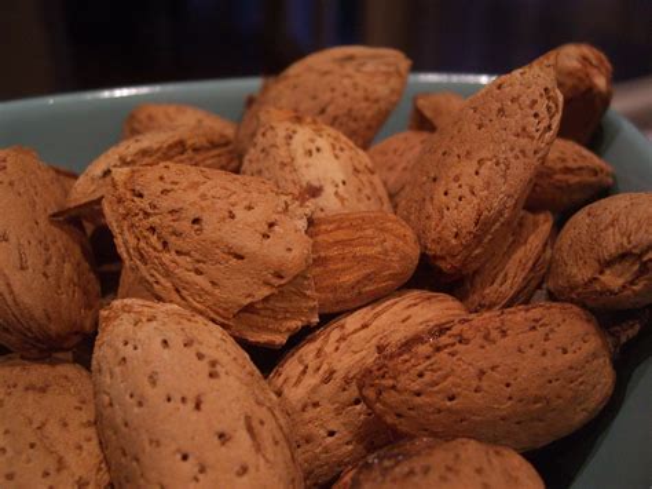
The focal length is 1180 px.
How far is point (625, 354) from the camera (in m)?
0.175
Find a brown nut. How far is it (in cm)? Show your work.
Location: (495, 378)
Endpoints: (361, 391), (611, 364)
Span in pixels = √((611 − 361)² + (391 − 364)²) = 251 px
True span ≈ 3.3 cm
Depth = focal length × true span / span in pixels = 1180 × 3.3 / 251 = 15.5 cm
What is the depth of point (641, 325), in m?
0.172
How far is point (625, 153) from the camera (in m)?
0.203
